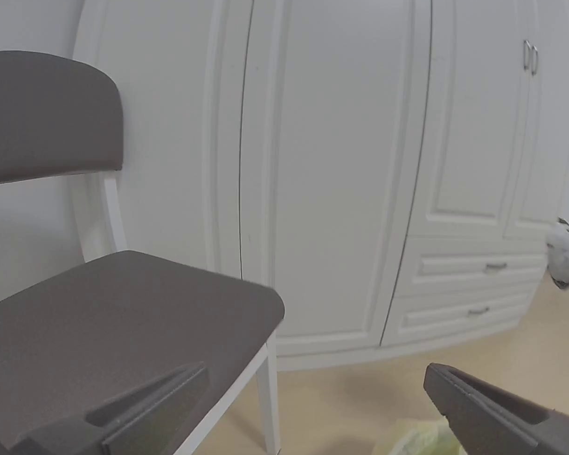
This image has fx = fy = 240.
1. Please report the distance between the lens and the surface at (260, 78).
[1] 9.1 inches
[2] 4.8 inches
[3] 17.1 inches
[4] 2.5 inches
[3] 17.1 inches
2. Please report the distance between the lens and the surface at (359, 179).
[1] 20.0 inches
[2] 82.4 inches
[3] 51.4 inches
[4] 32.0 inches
[1] 20.0 inches
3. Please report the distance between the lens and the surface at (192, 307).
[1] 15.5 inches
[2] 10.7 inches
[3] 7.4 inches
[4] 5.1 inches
[2] 10.7 inches
